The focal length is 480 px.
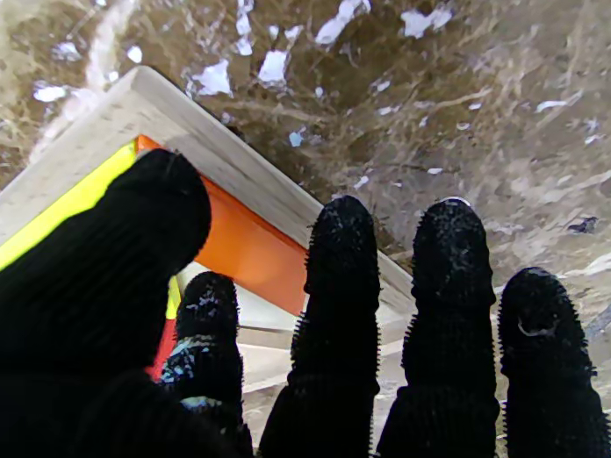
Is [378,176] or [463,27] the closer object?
[463,27]

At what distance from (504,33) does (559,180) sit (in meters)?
0.059

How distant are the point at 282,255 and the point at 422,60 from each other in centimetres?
8.0

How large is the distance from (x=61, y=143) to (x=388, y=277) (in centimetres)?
12.1

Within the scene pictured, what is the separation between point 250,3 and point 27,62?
0.061 m

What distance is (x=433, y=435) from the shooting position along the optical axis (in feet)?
0.342

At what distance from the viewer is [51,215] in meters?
0.147

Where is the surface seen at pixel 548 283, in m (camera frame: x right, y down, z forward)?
(0.058, 0.013, 0.119)

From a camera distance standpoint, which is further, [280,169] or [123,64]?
[280,169]

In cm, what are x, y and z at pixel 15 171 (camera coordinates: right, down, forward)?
(-9.3, -1.9, 14.9)

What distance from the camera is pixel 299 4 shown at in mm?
105

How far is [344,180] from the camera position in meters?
0.151

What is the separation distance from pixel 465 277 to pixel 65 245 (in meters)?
0.090

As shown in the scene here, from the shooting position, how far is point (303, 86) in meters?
0.123

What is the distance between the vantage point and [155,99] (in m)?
0.114

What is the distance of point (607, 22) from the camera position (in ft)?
0.357

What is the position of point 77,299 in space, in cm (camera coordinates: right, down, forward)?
(-2.9, 0.9, 6.0)

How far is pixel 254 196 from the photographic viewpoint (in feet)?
0.467

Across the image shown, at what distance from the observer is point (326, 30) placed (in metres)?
0.110

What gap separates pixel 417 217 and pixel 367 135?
0.138 ft
